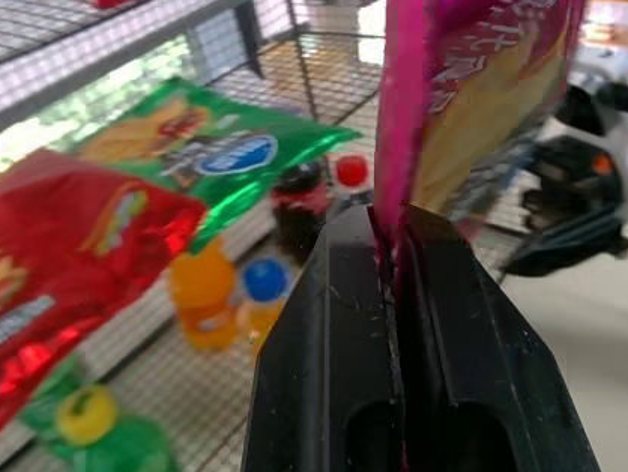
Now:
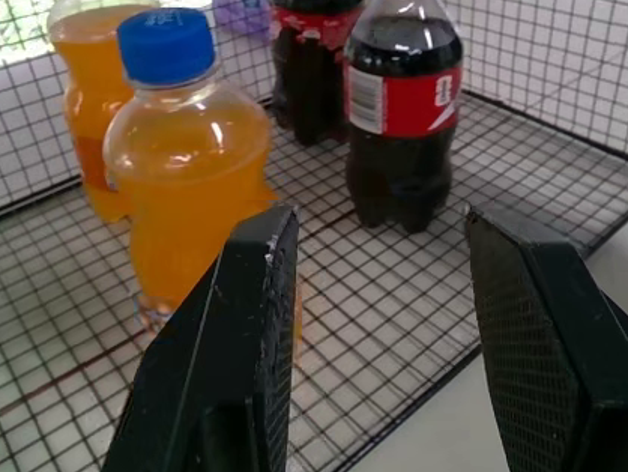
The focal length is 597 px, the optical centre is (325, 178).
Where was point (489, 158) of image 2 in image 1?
hidden
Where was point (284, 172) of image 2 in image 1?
hidden
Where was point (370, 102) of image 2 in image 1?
hidden
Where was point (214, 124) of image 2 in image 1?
hidden
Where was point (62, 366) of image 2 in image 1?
[214, 443]
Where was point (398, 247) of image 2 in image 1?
hidden
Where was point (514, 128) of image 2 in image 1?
hidden
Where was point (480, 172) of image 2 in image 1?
hidden
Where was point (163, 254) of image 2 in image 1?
hidden
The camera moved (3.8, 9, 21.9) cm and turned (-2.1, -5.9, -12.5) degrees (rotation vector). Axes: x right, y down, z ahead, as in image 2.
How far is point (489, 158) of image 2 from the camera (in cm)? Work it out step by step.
In image 1: hidden, so can't triangulate
Estimated depth ≈ 38.7 cm
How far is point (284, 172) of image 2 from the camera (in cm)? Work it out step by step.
In image 1: hidden, so can't triangulate
Estimated depth ≈ 38.4 cm
